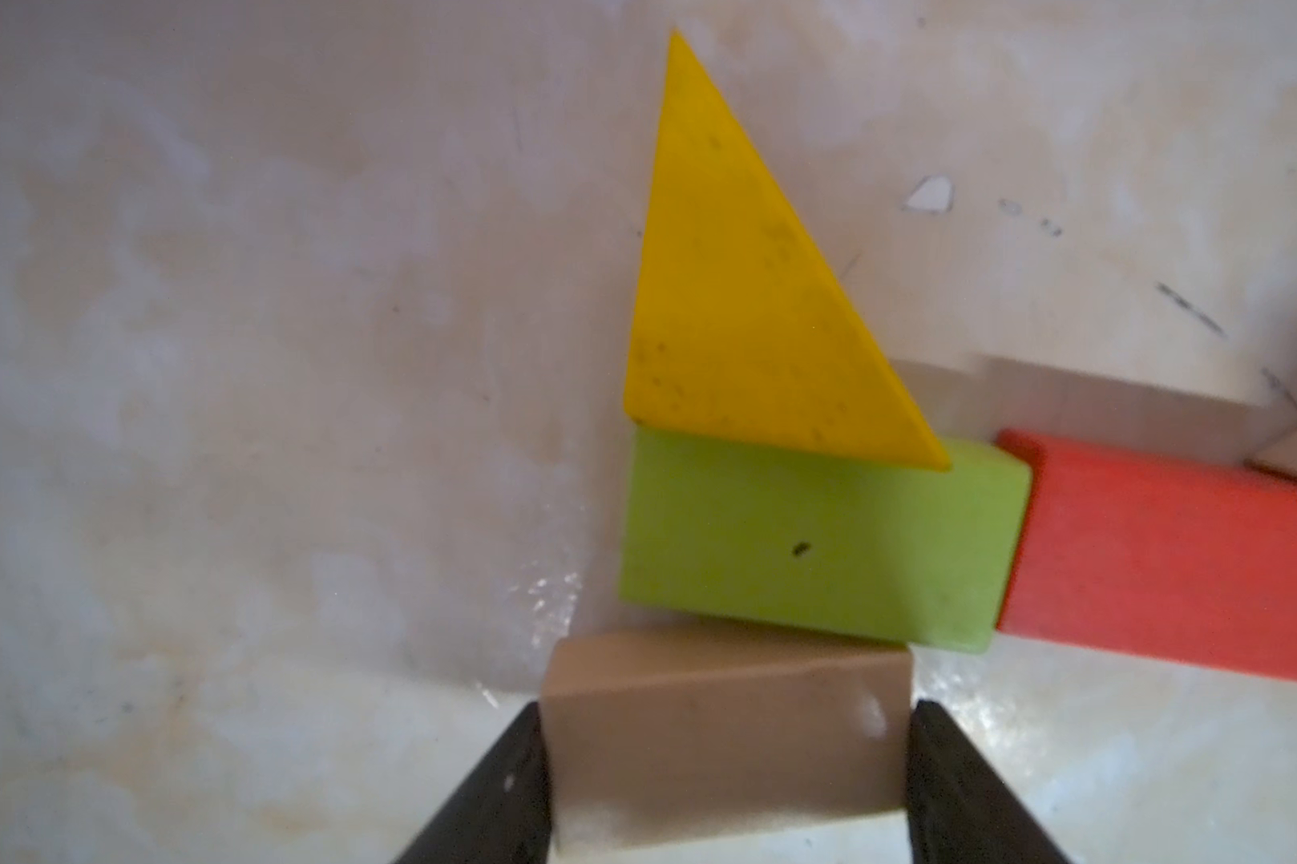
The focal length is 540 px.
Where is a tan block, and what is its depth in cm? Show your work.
Pixel: (713, 728)
Endpoints: (546, 747), (910, 706)
Apparent span = sqrt((910 - 546)^2 + (747 - 706)^2) = 366 px
Real span ≈ 5.9 cm
Distance = focal length * real span / apparent span = 540 * 5.9 / 366 = 8.7 cm
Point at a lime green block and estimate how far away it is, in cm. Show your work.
Pixel: (771, 535)
Endpoints: (628, 503), (1013, 552)
Apparent span = sqrt((1013 - 628)^2 + (552 - 503)^2) = 388 px
Real span ≈ 6.0 cm
Distance = focal length * real span / apparent span = 540 * 6.0 / 388 = 8.4 cm
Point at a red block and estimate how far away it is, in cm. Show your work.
Pixel: (1188, 562)
Endpoints: (1175, 659), (1207, 465)
Apparent span = sqrt((1207 - 1175)^2 + (659 - 465)^2) = 197 px
Real span ≈ 3.0 cm
Distance = focal length * real span / apparent span = 540 * 3.0 / 197 = 8.2 cm
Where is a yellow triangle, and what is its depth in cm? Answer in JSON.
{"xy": [755, 355], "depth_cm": 6.4}
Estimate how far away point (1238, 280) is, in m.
0.089
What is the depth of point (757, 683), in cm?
8.6
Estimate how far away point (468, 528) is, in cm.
9.9
